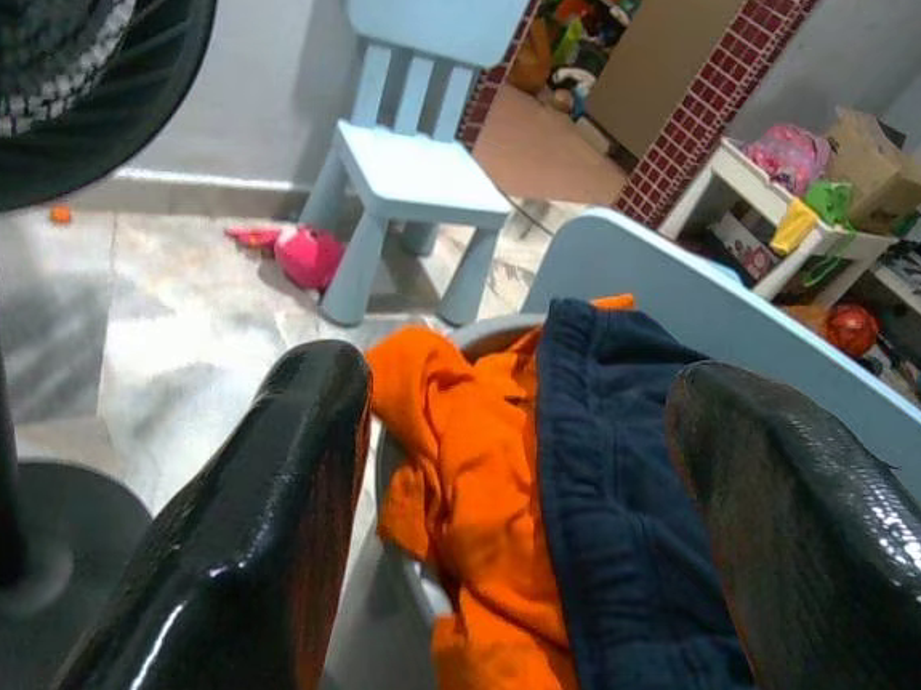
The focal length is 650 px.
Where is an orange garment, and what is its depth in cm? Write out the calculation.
Location: (463, 500)
Opposite edges: (389, 540), (540, 521)
Span in pixels = √((540 − 389)² + (540 − 521)²) = 152 px
True span ≈ 7.0 cm
Distance = focal length × true span / span in pixels = 650 × 7.0 / 152 = 29.9 cm
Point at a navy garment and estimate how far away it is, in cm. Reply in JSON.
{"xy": [659, 655], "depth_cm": 24.6}
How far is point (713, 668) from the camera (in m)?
0.24
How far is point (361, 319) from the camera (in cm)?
128.3
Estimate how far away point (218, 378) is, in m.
1.06
